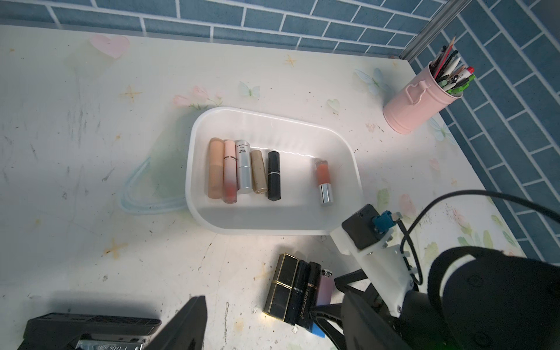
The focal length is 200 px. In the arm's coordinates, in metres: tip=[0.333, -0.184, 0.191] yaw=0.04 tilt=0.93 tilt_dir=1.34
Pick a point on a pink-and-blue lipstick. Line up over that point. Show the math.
Pink-and-blue lipstick: pixel (324, 291)
Going straight down, the gripper lands at: (226, 286)
Error right in the image ≈ 0.135 m
Error up in the image ≈ -0.008 m
Image right, in the arm's axes = (cos(yaw), sin(yaw)) = (cos(0.04), sin(0.04)) = (0.999, 0.040)
Image up, in the arm's axes = (-sin(yaw), cos(yaw)) = (-0.040, 0.999)
Move = error right × image right + error up × image up = 0.135 × (0.999, 0.040) + (-0.008) × (-0.040, 0.999) = (0.135, -0.003) m
Target = tip + move = (0.333, -0.184) + (0.135, -0.003) = (0.468, -0.187) m
Distance to move = √(0.135² + (-0.003)²) = 0.135 m
Lined up already (within 0.02 m)? 0.135 ≥ 0.02, so no
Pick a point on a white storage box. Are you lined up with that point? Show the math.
White storage box: pixel (272, 120)
Going straight down, the gripper lands at: (226, 286)
Error right in the image ≈ 0.043 m
Error up in the image ≈ 0.214 m
Image right, in the arm's axes = (cos(yaw), sin(yaw)) = (cos(0.04), sin(0.04)) = (0.999, 0.040)
Image up, in the arm's axes = (-sin(yaw), cos(yaw)) = (-0.040, 0.999)
Move = error right × image right + error up × image up = 0.043 × (0.999, 0.040) + 0.214 × (-0.040, 0.999) = (0.034, 0.216) m
Target = tip + move = (0.333, -0.184) + (0.034, 0.216) = (0.367, 0.032) m
Distance to move = √(0.034² + 0.216²) = 0.219 m
Lined up (within 0.02 m)? 0.219 ≥ 0.02, so no
